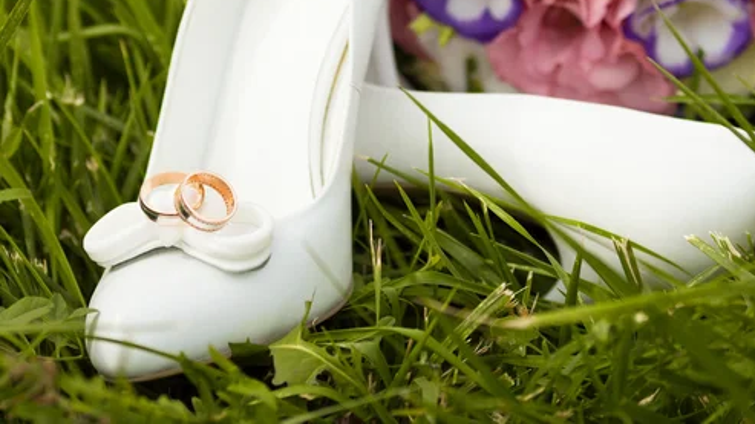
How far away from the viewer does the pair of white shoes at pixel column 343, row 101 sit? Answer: It's 22.7 inches away.
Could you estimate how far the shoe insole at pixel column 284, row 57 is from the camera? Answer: Depth: 24.2 inches.
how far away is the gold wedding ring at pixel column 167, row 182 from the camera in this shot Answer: Maybe 21.2 inches.
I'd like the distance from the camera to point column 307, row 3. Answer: Looks like 24.5 inches.
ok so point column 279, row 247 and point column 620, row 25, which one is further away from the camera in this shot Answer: Point column 620, row 25 is further.
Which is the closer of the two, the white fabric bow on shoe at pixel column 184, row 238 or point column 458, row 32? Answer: I'd say the white fabric bow on shoe at pixel column 184, row 238.
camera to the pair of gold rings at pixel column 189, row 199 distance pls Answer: Roughly 20.9 inches.
